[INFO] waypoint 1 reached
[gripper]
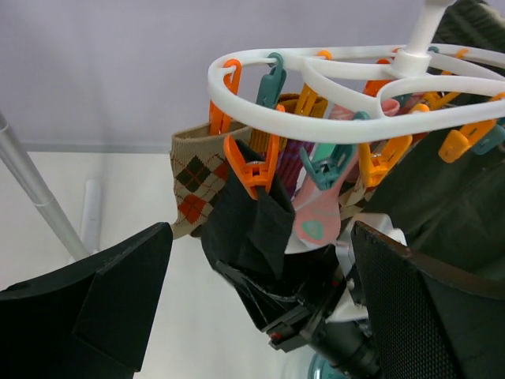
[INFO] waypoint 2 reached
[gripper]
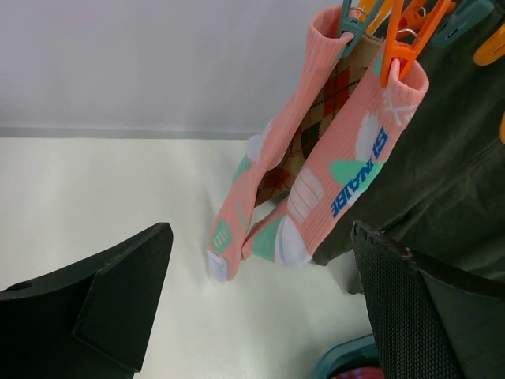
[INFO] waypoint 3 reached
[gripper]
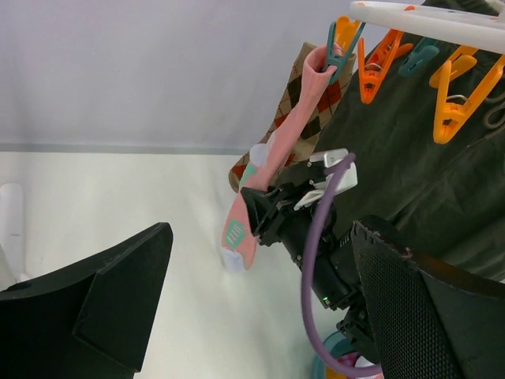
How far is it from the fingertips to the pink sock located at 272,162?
269 millimetres
